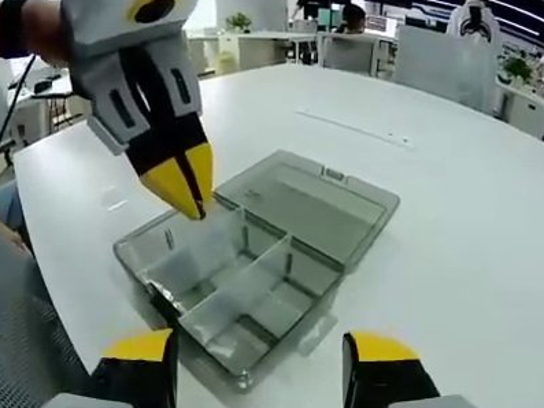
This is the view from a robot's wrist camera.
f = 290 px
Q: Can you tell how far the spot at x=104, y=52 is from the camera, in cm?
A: Around 13.4 centimetres.
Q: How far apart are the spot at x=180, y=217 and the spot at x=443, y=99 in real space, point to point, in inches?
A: Around 42.0 inches.
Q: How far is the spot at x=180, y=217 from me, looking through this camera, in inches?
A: Around 10.7 inches.
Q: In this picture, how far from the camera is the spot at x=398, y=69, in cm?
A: Around 105.6 centimetres.
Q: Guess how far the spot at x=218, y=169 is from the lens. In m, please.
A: Around 0.423 metres.
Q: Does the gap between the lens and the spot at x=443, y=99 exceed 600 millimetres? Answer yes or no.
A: Yes.
